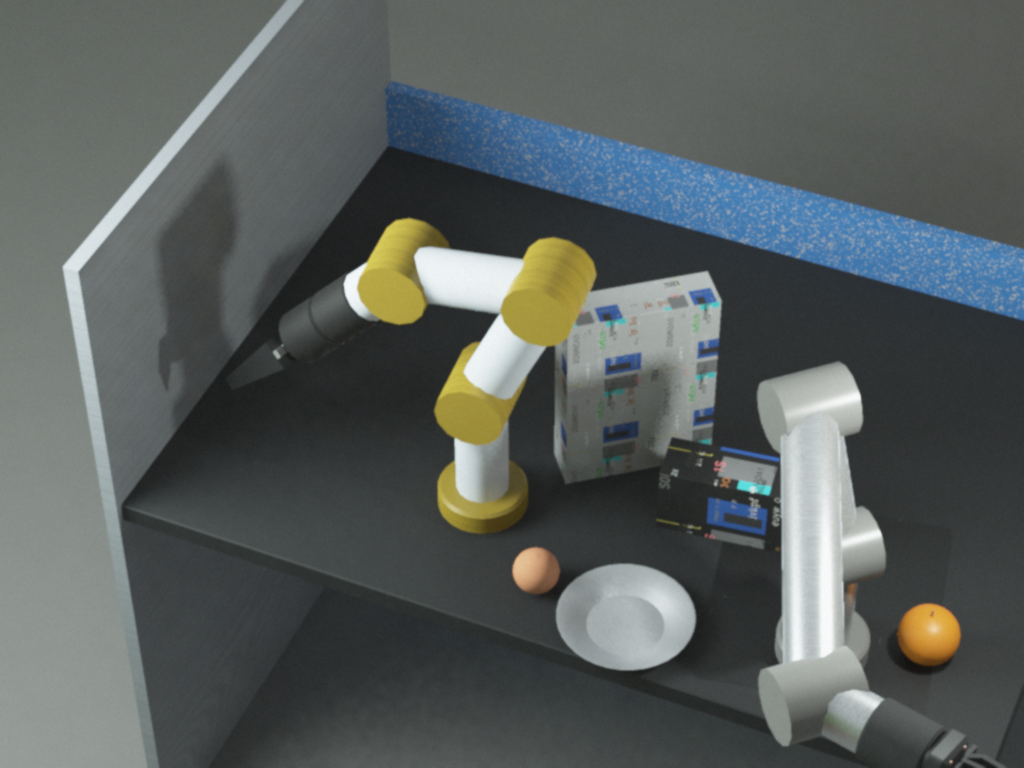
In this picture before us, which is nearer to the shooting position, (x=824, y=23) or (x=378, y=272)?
(x=378, y=272)

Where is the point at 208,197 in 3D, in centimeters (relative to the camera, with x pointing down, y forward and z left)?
(-23.6, 327.2, 38.5)

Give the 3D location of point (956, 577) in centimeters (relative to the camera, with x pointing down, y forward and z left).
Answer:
(23.9, 319.0, -54.9)

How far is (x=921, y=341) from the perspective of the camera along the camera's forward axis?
3.50 metres

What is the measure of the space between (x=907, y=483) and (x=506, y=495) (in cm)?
51.7

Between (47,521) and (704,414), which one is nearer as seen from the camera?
(704,414)

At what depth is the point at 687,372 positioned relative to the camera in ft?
10.57

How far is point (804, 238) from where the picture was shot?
3.59 metres

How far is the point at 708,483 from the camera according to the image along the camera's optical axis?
10.406 ft

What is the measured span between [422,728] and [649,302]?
1.00m

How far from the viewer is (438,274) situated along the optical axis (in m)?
3.03

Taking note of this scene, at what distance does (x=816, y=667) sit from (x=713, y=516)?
1.720 ft

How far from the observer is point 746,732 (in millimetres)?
3869

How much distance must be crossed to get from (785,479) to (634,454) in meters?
0.46

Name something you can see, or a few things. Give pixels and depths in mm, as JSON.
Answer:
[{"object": "box", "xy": [721, 494], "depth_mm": 3178}, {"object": "ball", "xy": [536, 570], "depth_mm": 3135}]

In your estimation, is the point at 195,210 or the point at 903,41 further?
the point at 903,41

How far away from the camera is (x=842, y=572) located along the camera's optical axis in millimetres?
2817

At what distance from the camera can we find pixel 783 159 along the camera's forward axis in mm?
4839
